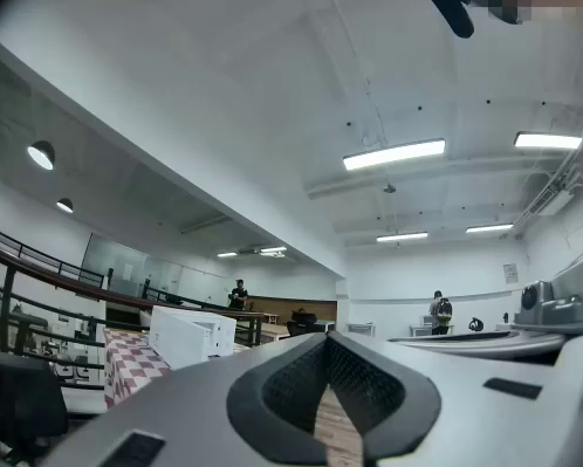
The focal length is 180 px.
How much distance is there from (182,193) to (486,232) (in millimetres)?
8385

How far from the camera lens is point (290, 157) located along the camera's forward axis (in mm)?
3149

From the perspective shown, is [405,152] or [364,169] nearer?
[405,152]

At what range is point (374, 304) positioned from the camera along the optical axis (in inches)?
181.20

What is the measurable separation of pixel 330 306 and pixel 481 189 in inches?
202.67

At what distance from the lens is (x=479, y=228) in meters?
2.656

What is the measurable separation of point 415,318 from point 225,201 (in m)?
5.283

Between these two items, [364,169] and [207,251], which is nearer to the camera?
[364,169]

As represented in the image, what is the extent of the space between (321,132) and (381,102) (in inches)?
39.66

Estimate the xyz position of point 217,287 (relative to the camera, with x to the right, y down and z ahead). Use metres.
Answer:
(-2.888, 2.019, 6.524)

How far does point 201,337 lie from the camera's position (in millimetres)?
603

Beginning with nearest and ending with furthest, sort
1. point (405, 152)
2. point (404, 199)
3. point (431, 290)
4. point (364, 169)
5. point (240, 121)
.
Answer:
point (405, 152) → point (240, 121) → point (364, 169) → point (404, 199) → point (431, 290)

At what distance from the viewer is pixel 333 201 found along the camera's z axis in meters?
3.947

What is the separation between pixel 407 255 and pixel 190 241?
7316 mm

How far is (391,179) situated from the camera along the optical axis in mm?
2828

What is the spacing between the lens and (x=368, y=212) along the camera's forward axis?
4096mm

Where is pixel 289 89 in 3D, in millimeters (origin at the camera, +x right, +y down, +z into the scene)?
(-91, -1958, 2070)

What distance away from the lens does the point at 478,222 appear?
3025 mm

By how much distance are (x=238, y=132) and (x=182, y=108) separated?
819mm

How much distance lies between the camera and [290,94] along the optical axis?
6.996 feet

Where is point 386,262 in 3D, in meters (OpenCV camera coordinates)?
(2.856, 0.879, 4.776)

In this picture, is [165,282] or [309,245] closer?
[309,245]

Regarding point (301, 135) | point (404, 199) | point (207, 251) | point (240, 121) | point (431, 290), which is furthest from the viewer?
point (207, 251)
